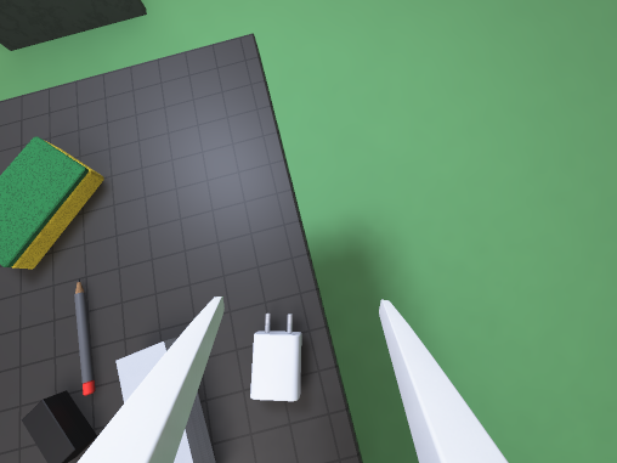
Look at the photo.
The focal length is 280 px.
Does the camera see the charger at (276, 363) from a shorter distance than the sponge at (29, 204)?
yes
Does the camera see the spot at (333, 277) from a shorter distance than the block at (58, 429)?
no
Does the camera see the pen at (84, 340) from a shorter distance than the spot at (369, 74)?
yes
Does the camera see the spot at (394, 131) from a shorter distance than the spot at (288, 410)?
no
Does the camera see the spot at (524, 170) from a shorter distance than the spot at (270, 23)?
yes
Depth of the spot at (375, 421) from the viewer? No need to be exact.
76 cm
